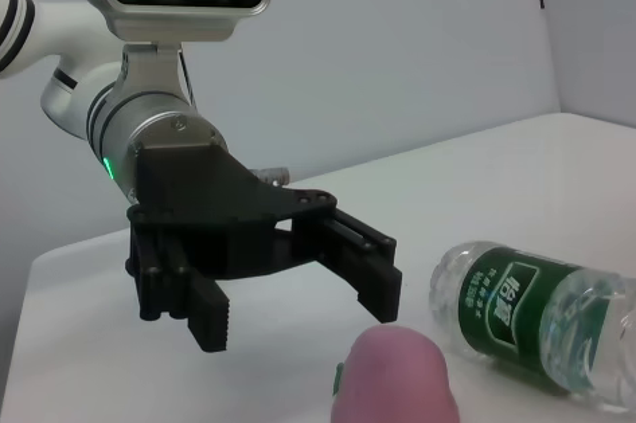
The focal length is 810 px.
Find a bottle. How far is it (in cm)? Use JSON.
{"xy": [564, 326], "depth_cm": 38.2}
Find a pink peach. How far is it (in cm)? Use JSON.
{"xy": [393, 386], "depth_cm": 37.4}
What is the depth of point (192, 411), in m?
0.469
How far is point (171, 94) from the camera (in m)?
0.443
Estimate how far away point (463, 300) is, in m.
0.435
